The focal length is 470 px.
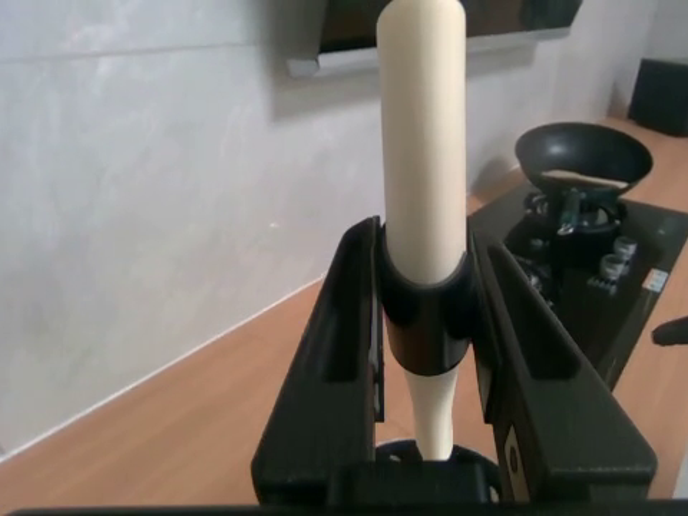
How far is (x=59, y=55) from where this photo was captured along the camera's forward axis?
47.9 centimetres

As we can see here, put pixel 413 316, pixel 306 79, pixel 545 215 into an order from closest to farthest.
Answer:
pixel 413 316 < pixel 306 79 < pixel 545 215

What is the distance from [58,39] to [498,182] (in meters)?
0.98

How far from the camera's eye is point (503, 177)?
4.002ft

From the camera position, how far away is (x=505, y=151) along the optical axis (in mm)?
1194

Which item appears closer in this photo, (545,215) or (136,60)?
(136,60)

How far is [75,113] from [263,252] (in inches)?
12.72

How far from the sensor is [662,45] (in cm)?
175.3

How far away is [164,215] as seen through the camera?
2.011ft

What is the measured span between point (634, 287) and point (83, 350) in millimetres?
824

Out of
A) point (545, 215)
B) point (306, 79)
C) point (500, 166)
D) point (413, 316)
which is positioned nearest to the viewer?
point (413, 316)

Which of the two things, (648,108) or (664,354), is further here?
(648,108)

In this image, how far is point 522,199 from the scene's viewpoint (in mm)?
1054

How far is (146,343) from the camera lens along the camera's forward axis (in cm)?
65.6

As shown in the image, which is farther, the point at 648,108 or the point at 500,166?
the point at 648,108

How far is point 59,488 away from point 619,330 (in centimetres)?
73.4

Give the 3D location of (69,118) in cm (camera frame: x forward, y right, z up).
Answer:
(50.2, -27.6, 14.1)

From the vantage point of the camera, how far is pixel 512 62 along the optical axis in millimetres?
1086

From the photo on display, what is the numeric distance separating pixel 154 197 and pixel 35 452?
1.028ft

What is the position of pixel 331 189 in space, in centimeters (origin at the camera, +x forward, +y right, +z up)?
(82.9, -2.0, 11.9)

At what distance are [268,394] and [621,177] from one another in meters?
0.85

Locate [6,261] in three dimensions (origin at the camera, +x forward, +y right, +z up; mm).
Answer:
(506, -339, -4)

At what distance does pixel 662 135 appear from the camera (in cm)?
148.7
